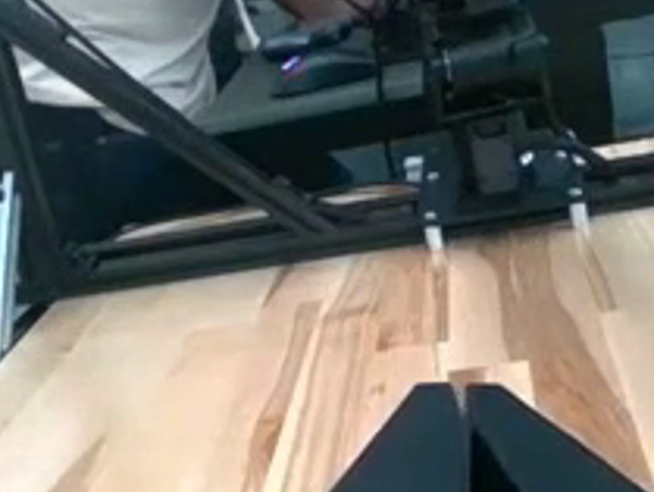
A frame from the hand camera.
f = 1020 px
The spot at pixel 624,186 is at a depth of 744 mm.
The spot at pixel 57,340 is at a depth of 716 mm.
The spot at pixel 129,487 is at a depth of 503 mm.
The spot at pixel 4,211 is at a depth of 756 mm.
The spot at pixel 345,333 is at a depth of 622 mm.
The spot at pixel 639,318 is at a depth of 555 mm.
